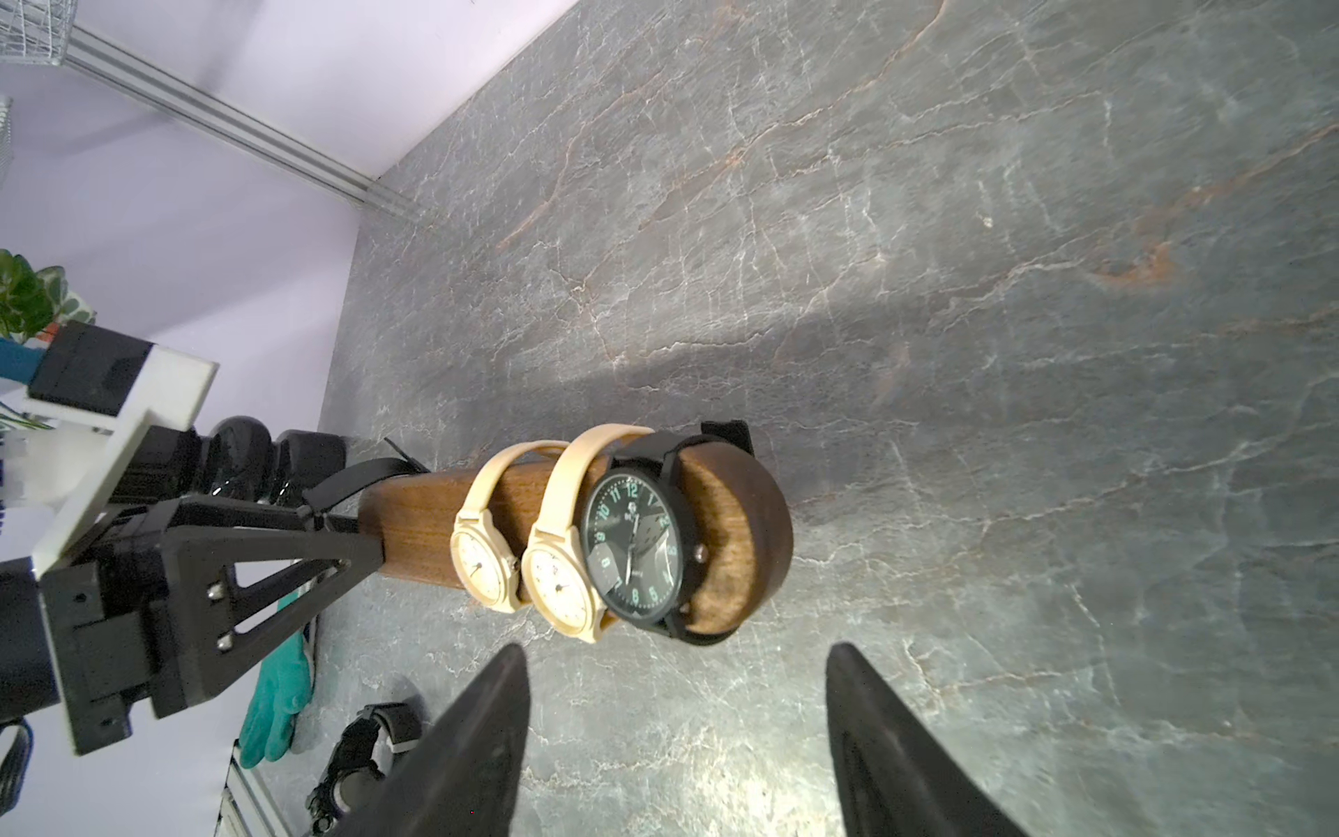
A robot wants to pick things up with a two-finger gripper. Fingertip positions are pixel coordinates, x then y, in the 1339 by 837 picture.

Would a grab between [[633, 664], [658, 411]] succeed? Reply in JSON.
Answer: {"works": true}

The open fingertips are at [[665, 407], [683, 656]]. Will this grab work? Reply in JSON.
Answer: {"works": true}

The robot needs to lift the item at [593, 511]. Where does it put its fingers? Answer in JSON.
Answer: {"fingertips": [[656, 656], [691, 403]]}

